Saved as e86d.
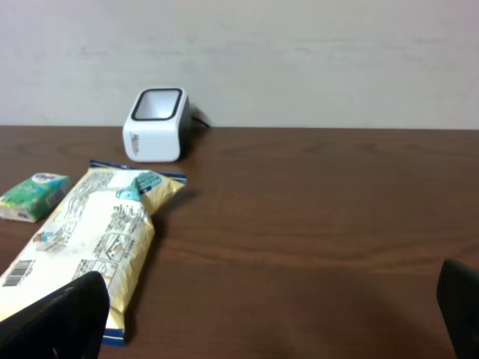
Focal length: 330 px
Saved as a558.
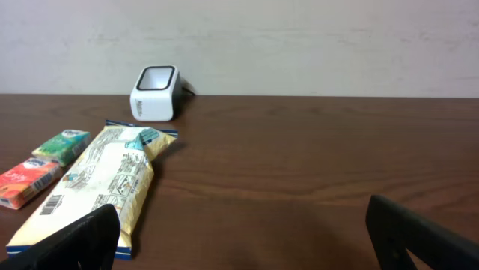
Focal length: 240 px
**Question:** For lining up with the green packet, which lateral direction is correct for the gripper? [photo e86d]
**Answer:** Left

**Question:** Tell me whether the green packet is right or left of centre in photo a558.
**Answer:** Left

